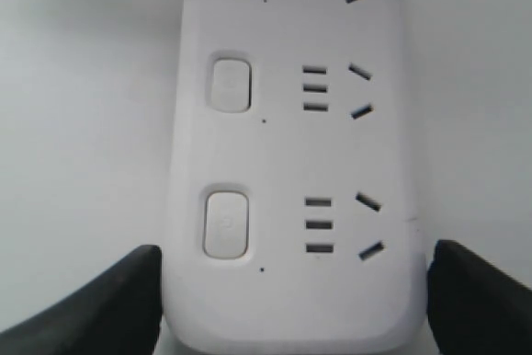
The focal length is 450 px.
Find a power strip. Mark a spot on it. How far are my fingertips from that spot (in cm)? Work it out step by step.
Where the fingertips would meet: pixel (298, 294), depth ≈ 12.0 cm
Power strip: pixel (295, 257), depth ≈ 11.7 cm
Ahead = object depth − fingertip depth = 11.7 − 12.0 = -0.3 cm
Right of the fingertips ≈ -0.1 cm
Down from the fingertips ≈ -1.0 cm
Straight-line distance = √(ahead² + right² + down²) = √((-0.3)² + (-0.1)² + (-1.0)²) = 1.0 cm
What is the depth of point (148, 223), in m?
0.144
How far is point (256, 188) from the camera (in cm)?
12.2
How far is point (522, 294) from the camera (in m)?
0.090
